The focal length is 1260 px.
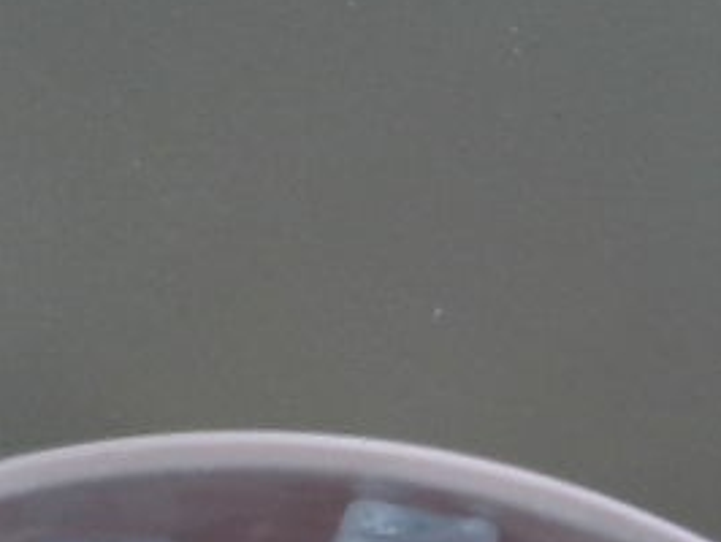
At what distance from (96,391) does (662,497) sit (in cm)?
10.0

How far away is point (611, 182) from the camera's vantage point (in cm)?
21.9

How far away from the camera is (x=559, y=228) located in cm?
21.9

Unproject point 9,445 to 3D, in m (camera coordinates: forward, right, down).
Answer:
(0.222, -0.061, 0.031)

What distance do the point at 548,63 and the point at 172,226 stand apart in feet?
0.234

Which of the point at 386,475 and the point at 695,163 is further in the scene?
the point at 695,163

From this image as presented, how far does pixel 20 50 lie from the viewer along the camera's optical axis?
226 mm

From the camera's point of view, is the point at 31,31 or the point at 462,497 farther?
the point at 31,31

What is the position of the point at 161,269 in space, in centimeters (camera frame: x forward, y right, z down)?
(22.2, -3.5, 0.0)

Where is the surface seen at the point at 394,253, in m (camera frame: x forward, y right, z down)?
(0.220, 0.006, -0.003)

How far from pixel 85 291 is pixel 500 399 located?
75 mm

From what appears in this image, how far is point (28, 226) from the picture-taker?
22.4 centimetres

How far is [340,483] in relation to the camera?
130 mm

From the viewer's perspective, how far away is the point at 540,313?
8.58 inches

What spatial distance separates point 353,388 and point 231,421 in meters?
0.022

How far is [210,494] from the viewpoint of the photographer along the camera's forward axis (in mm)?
134

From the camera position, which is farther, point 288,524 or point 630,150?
point 630,150

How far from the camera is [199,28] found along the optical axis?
22.4 centimetres

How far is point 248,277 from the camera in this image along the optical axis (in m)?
0.221

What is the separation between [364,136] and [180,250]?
3.8cm

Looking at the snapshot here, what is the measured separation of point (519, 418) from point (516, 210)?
0.119 ft
